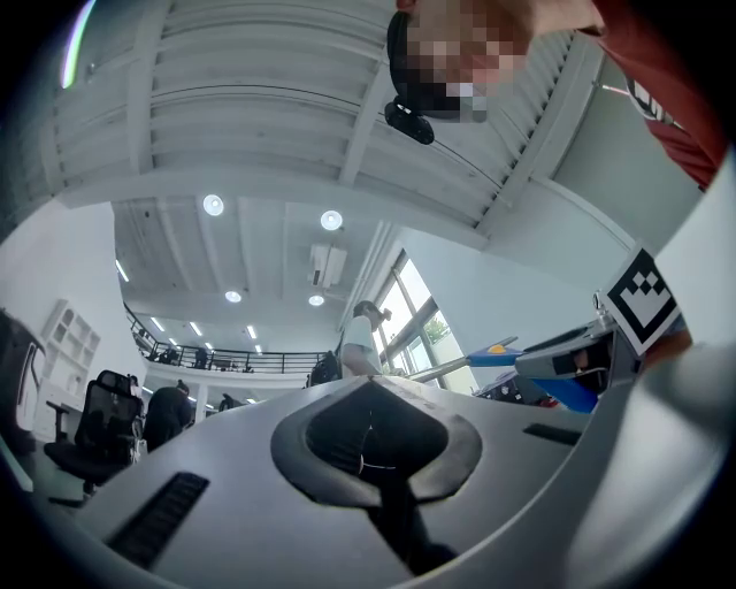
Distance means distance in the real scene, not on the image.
Now find how far the point at x=293, y=145 is from the point at x=495, y=341.
=> 10.2 feet.
Find the distance between the point at x=257, y=260 and the camera.
=> 17.6 feet.
Estimate how far from the lens the point at x=495, y=341 is.
=> 6.5 feet.
how far away is the point at x=495, y=253 from the camera in this shot
=> 6.7 feet.
What's the camera's distance to the point at x=248, y=147?
=> 3.5 feet.
What's the z-distance of the point at x=303, y=380 from the camera?
=> 17.8 feet.
Estimate the camera's range to the point at x=346, y=198.
=> 4.5 feet.
